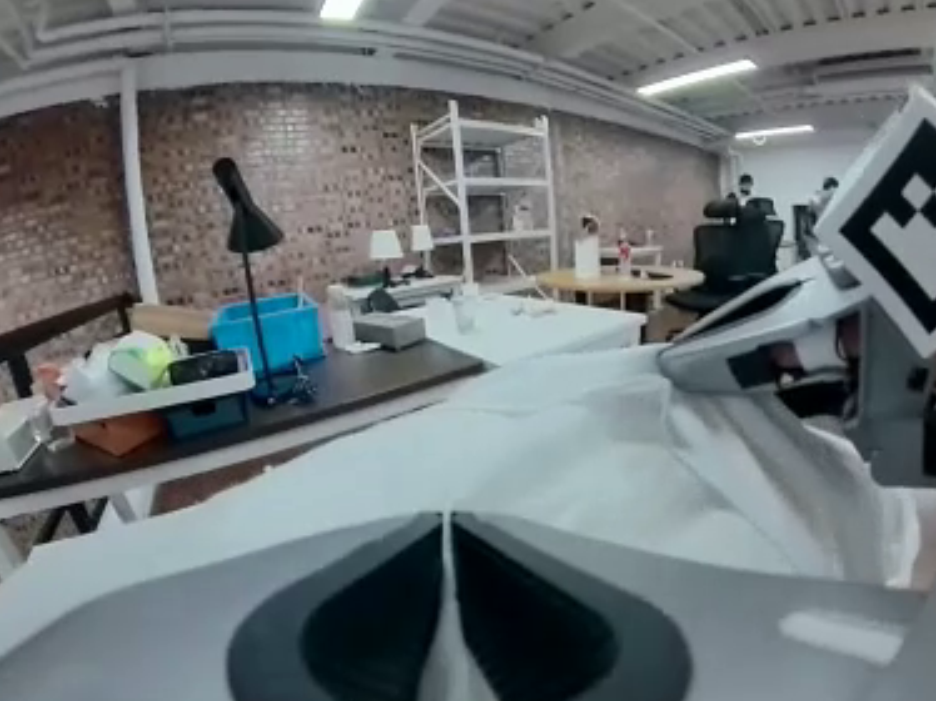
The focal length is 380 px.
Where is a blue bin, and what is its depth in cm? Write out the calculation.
Location: (291, 331)
Opposite edges: (218, 345), (319, 325)
Apparent size = √((319 − 218)² + (345 − 325)²) = 103 px
Actual size ≈ 27.7 cm
Distance from the camera = focal length × actual size ÷ apparent size = 380 × 27.7 ÷ 103 = 102.2 cm
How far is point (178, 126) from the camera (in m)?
2.171
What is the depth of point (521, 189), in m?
3.447
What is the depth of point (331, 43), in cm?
231.2
